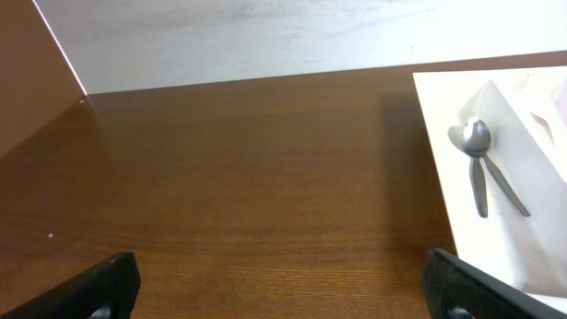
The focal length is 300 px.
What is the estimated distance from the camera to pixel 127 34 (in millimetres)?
594

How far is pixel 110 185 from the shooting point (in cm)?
39.9

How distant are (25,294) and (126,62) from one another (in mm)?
492

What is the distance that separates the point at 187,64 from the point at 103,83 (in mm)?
214

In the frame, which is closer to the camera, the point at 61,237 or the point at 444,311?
the point at 444,311

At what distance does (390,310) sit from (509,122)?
247 millimetres

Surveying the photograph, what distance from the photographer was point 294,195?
334mm

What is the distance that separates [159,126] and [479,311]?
1.705 ft

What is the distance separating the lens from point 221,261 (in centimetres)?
28.0

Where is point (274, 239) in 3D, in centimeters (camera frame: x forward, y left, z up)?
(29.2, 0.9, -7.8)

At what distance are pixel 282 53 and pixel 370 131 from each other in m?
0.266

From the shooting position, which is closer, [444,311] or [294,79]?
[444,311]

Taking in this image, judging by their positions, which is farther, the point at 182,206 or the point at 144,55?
the point at 144,55

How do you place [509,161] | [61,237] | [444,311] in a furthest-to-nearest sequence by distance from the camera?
[61,237] → [509,161] → [444,311]

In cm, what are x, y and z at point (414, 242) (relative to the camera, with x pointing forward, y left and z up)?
(26.7, -11.7, -7.5)

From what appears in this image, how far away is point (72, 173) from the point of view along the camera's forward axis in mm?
435

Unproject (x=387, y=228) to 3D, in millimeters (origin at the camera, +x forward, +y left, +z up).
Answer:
(283, -99, -65)

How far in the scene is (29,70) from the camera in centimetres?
56.0

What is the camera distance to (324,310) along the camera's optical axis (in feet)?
0.758

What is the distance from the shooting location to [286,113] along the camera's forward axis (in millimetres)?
484

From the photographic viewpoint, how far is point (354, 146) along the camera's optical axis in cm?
39.1

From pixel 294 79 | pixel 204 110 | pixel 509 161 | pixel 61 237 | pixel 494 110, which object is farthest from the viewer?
pixel 294 79

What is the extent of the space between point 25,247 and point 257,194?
0.266 meters
